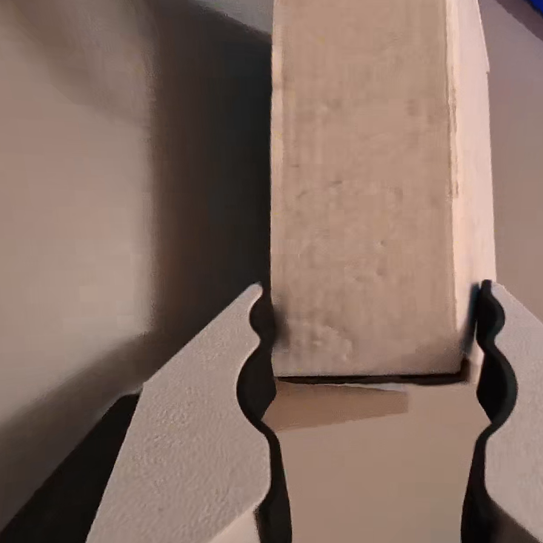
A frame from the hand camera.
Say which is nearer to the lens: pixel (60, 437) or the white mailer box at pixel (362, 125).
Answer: The white mailer box at pixel (362, 125)
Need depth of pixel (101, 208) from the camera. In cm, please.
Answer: 18.0 centimetres
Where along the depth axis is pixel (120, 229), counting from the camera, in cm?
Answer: 18.1 centimetres
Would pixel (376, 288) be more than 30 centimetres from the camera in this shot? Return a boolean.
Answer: False
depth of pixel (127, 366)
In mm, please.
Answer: 172 millimetres
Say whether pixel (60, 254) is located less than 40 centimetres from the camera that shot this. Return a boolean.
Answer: True
